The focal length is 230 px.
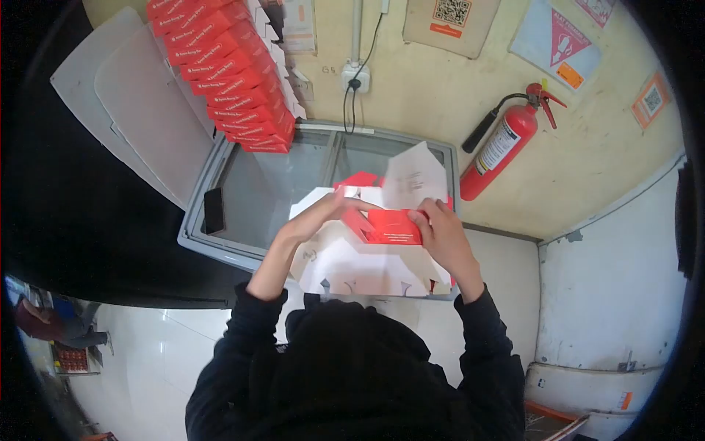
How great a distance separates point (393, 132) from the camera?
0.78m

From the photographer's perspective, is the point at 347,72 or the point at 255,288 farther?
the point at 347,72

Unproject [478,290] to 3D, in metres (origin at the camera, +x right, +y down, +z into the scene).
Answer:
(0.205, 0.112, 0.299)

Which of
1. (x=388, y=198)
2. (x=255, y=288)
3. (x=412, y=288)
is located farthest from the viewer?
(x=388, y=198)

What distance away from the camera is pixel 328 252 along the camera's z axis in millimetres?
546

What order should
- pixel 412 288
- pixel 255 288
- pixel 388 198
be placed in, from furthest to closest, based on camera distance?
1. pixel 388 198
2. pixel 412 288
3. pixel 255 288

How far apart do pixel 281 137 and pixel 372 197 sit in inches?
13.68

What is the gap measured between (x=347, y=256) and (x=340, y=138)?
0.44 m

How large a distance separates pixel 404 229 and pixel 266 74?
51.6 centimetres

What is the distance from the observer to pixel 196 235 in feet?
2.06

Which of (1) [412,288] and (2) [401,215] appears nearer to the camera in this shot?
(2) [401,215]

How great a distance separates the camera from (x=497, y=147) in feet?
1.98

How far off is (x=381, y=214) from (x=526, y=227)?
143.3 cm

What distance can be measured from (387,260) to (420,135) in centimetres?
50.3

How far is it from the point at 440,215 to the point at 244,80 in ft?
1.78

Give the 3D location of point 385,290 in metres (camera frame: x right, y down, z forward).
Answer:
(0.086, 0.162, 0.494)

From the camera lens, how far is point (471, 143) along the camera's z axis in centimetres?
69.2

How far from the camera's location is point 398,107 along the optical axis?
681 mm

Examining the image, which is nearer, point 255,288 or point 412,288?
point 255,288

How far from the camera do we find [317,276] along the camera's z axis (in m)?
0.52

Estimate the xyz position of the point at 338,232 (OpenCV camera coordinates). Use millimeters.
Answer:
(-23, 34, 567)

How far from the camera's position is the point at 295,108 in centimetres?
67.3

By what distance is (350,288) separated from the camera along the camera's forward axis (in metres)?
0.51
